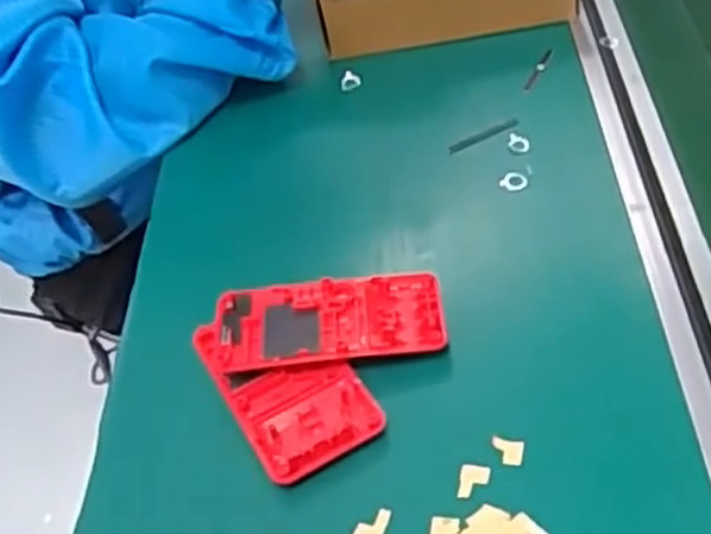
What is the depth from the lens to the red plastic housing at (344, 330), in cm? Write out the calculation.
Edge pixels: (213, 333), (443, 309)
Physical size across the line of sight ≈ 12.5 cm
Size in pixels = sqrt((443 - 213)^2 + (333 - 309)^2) = 231 px
Focal length ≈ 920 px
Distance from the camera = focal length * physical size / size in pixels = 920 * 12.5 / 231 = 49.8 cm
